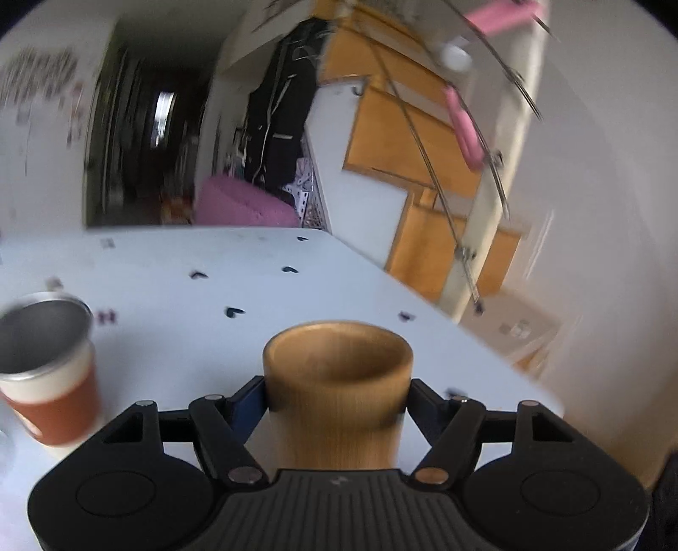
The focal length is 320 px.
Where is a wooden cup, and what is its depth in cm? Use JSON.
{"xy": [354, 408], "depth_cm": 11.4}
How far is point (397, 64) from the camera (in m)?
0.822
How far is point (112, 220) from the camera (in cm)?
256.4
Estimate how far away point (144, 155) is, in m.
3.216
